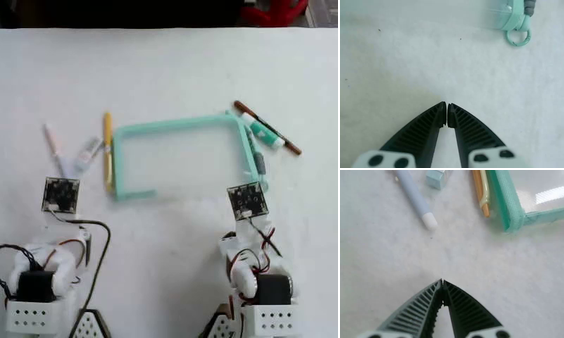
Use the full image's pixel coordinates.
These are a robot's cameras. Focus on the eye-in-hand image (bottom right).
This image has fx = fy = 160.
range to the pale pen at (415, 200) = 175 millimetres
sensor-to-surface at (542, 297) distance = 171 millimetres
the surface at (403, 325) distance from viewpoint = 85 millimetres
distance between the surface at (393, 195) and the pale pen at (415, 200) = 35 millimetres
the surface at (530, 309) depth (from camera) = 169 millimetres
